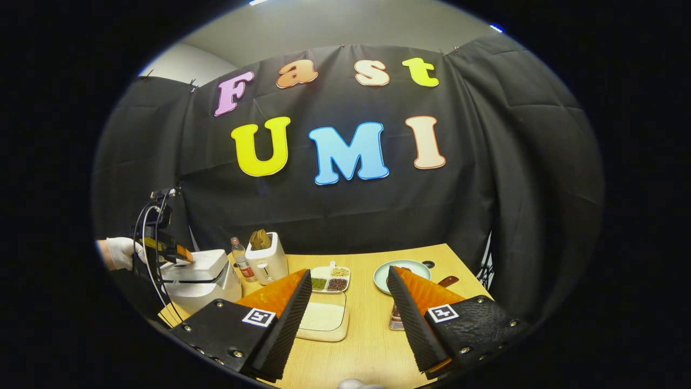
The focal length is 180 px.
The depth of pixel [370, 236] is 804 mm.
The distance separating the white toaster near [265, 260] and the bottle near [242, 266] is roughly 124 mm.
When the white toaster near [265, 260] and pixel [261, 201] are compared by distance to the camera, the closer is the white toaster near [265, 260].
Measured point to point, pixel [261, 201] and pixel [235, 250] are 345 mm apart.
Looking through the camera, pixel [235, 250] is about 496 mm away.
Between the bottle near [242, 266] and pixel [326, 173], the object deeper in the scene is pixel [326, 173].
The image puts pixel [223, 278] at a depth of 346 mm.
